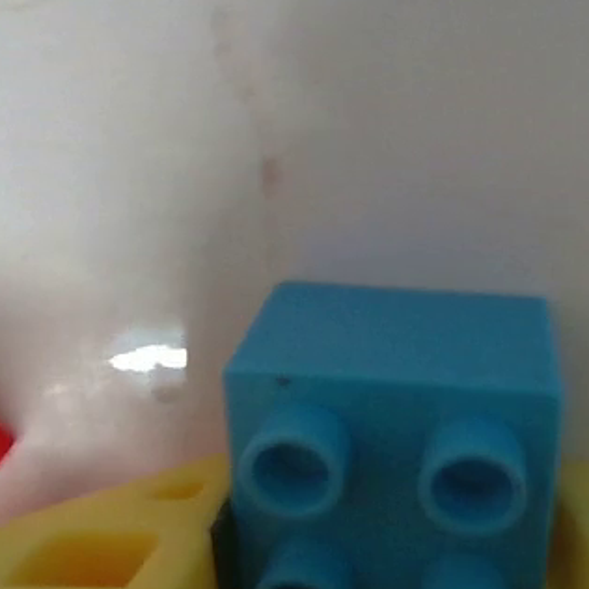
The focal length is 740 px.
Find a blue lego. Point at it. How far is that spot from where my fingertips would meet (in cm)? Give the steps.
Where the fingertips would meet: at (404, 491), depth ≈ 9.4 cm
Blue lego: at (394, 414), depth ≈ 6.8 cm
Forward = object depth − fingertip depth = 6.8 − 9.4 = -2.6 cm
Right of the fingertips ≈ -0.1 cm
Down from the fingertips ≈ -1.6 cm
Distance = √(forward² + right² + down²) = √((-2.6)² + (-0.1)² + (-1.6)²) = 3.1 cm
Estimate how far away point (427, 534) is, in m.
0.07
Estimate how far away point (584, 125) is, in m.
0.07
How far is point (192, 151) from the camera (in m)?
0.08
